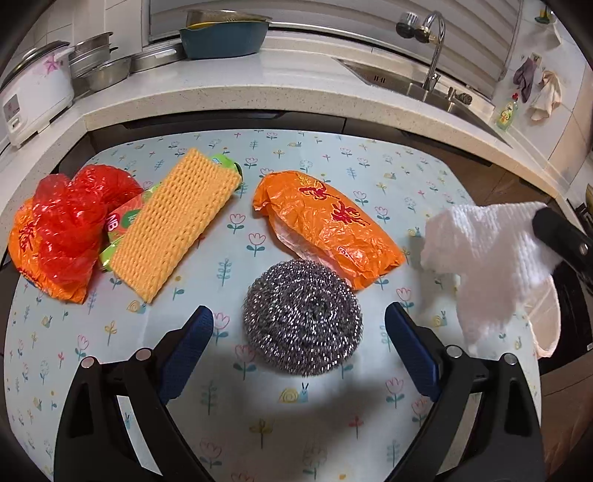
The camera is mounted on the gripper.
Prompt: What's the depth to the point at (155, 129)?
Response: Approximately 303 mm.

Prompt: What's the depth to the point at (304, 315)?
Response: Approximately 121 mm.

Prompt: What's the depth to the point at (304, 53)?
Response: Approximately 585 mm.

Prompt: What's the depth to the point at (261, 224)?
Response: Approximately 207 mm.

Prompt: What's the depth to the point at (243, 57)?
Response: Approximately 463 mm.

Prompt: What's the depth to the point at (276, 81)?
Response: Approximately 295 mm.

